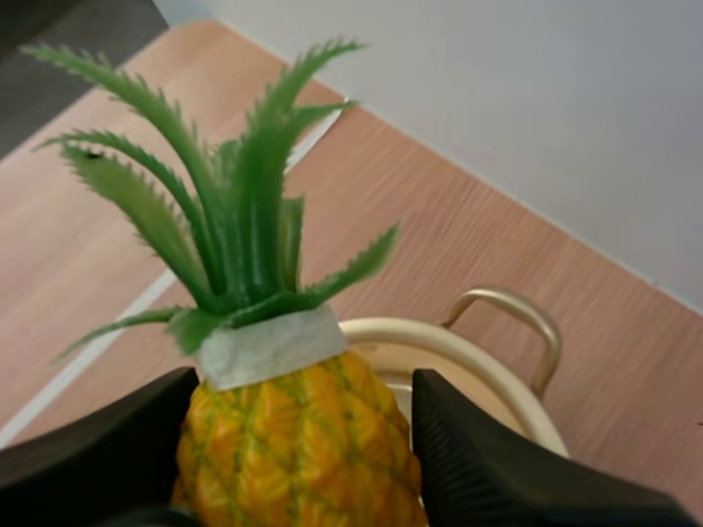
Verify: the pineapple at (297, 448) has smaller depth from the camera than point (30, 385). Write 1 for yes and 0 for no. 1
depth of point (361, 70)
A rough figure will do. roughly 329 millimeters
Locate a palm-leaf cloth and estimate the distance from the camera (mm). not in the image
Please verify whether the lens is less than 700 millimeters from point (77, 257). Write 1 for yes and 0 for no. 1
